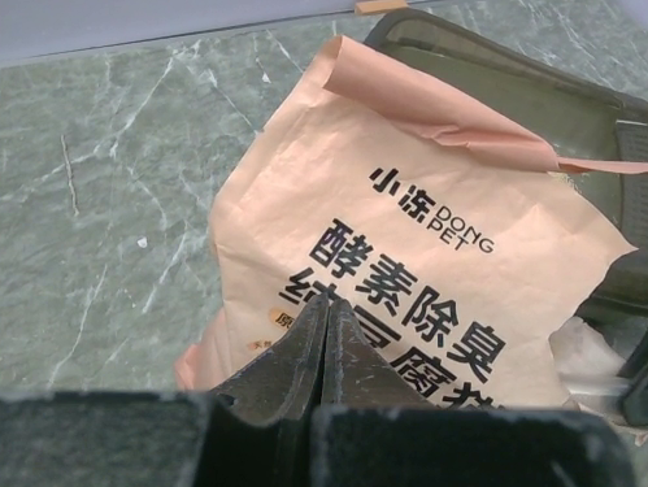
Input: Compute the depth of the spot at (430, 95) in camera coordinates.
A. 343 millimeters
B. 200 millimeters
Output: B
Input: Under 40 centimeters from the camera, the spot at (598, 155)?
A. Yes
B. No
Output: B
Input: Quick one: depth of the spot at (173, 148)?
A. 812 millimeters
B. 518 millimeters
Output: B
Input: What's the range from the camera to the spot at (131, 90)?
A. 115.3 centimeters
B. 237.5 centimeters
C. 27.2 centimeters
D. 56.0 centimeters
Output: D
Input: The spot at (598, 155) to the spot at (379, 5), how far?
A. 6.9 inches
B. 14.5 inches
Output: B
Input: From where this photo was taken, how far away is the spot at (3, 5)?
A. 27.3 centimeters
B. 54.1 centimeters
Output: B
